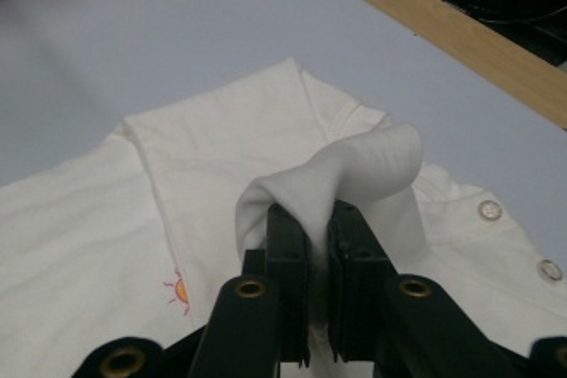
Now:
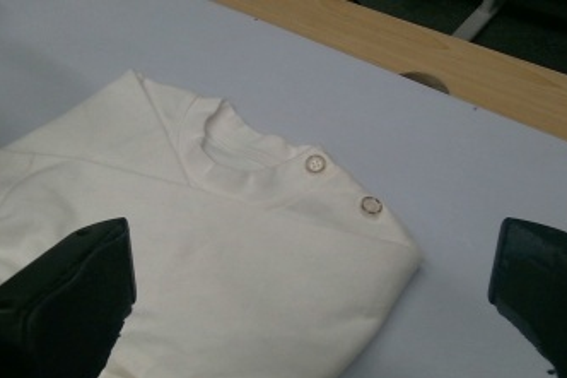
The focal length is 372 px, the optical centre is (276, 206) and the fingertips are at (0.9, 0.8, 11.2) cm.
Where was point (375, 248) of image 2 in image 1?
[558, 326]
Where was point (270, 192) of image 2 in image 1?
[436, 228]
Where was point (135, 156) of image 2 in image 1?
[291, 151]
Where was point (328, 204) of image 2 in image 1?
[501, 256]
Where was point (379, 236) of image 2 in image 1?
[560, 311]
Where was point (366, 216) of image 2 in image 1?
[544, 280]
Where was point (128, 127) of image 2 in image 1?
[285, 118]
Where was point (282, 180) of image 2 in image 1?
[451, 219]
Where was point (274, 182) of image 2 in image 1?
[442, 218]
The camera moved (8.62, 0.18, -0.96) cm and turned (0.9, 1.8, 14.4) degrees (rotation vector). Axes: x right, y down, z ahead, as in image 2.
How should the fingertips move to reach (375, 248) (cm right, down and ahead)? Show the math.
Match in image 1: (558, 326)
Lens distortion: small
Corrected for the turn = (558, 326) rotated by (-0.9, -1.8, -14.4) degrees = (562, 258)
Parallax in x = 562 - 375 = 187 px
Pixels from centre = 562 - 276 = 286 px
Depth = (focal length * move right - pixels from centre * move ahead) / parallax = (372 * 8.62 - 286 * (-0.96)) / 187 = (3206.64 - (-274.56)) / 187 = 3481.2 / 187 = 18.6 cm
Right of the camera = (x - centre x) * depth / focal length = (375 - 276) * 18.6 / 372 = 5.0 cm
Down from the camera = (y - centre y) * depth / focal length = (248 - 206) * 18.6 / 372 = 2.1 cm
From the fingertips = (right, down, depth) - fingertips = (5.0, 2.1, 18.6) - (0.9, 0.8, 11.2) = (4.1, 1.3, 7.4) cm
Between the fingers? no
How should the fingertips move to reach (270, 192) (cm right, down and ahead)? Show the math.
Match in image 1: (436, 228)
Lens distortion: small
Corrected for the turn = (436, 228) rotated by (-0.9, -1.8, -14.4) degrees = (424, 195)
Parallax in x = 424 - 270 = 154 px
Pixels from centre = 424 - 276 = 148 px
Depth = (focal length * move right - pixels from centre * move ahead) / parallax = (372 * 8.62 - 148 * (-0.96)) / 154 = (3206.64 - (-142.08)) / 154 = 3348.72 / 154 = 21.7 cm
Right of the camera = (x - centre x) * depth / focal length = (270 - 276) * 21.7 / 372 = -0.3 cm
Down from the camera = (y - centre y) * depth / focal length = (192 - 206) * 21.7 / 372 = -0.8 cm
From the fingertips = (right, down, depth) - fingertips = (-0.3, -0.8, 21.7) - (0.9, 0.8, 11.2) = (-1.2, -1.6, 10.5) cm
Between the fingers? no
